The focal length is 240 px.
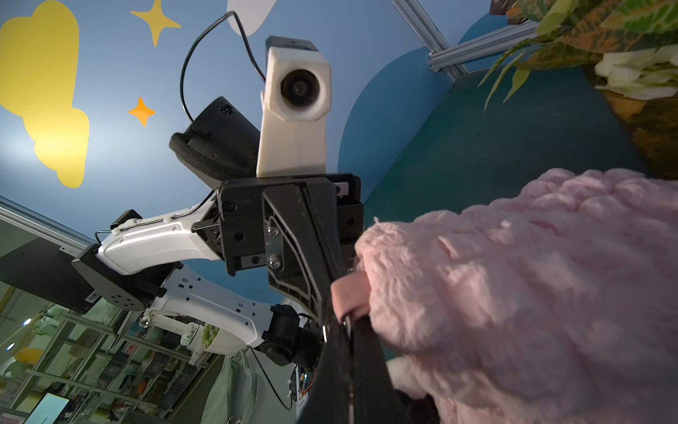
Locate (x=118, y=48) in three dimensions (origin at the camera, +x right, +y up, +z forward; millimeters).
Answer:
(-543, 341, 581)

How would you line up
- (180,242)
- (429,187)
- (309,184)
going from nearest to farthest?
(309,184)
(180,242)
(429,187)

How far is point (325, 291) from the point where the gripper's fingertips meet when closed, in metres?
0.02

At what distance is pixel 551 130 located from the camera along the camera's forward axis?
1.265 feet

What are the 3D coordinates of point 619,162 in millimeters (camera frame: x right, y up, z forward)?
(343, 40, 290)

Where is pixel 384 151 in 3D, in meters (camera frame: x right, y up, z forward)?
(0.149, 0.143, 0.778)

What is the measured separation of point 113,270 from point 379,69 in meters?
0.75

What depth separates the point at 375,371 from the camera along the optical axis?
0.198 ft

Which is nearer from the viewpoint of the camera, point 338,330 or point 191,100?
point 338,330

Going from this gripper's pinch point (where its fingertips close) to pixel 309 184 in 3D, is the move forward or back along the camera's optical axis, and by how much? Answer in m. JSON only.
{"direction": "forward", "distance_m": 0.063}

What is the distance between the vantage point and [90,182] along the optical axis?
0.65 meters

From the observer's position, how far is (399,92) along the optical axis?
0.74 metres

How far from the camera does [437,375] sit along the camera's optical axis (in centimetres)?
7.4

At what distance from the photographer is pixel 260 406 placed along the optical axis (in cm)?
6.4

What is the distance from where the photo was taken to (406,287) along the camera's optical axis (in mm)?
82

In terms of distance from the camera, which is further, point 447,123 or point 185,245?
point 447,123

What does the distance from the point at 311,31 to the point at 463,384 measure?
761 millimetres

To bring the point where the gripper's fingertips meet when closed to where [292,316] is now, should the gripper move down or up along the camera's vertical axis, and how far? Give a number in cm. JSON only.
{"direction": "down", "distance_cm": 18.5}

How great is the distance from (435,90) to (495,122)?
0.31 metres

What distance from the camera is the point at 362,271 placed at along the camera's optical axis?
9.4cm

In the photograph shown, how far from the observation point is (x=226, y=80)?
647 mm

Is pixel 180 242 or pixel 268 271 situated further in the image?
pixel 180 242

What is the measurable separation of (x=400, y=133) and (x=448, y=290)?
73.8 cm

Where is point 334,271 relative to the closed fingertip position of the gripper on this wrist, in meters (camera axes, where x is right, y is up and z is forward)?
(-0.007, 0.018, 0.021)

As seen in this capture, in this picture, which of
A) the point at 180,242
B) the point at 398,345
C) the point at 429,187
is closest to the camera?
the point at 398,345

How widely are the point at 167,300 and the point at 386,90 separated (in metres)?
0.72

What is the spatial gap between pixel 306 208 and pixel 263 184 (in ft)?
0.11
